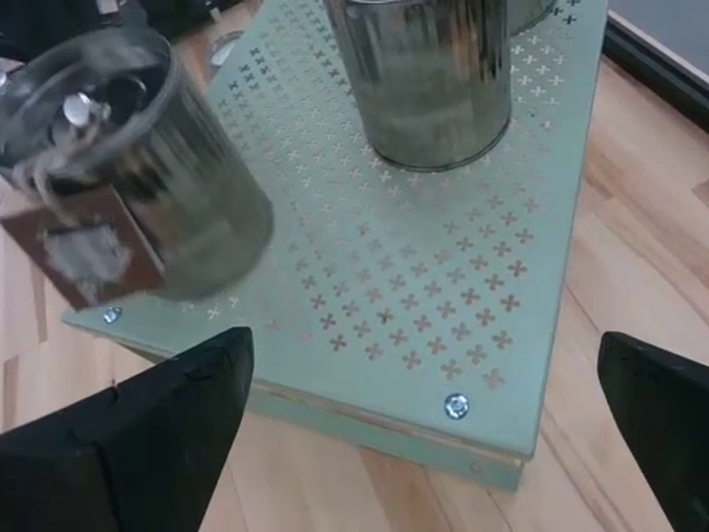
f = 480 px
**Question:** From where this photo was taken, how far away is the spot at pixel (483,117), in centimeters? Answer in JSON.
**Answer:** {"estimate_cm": 20.6}

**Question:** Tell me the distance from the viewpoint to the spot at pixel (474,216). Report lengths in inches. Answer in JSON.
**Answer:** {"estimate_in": 8.2}

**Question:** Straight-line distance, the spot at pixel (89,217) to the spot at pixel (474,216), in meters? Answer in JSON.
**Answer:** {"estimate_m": 0.151}

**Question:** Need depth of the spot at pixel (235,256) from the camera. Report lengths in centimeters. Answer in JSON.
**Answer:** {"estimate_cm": 21.8}

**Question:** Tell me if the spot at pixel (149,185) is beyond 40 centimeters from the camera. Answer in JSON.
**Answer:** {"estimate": false}

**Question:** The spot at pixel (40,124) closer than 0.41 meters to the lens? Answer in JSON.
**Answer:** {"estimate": true}

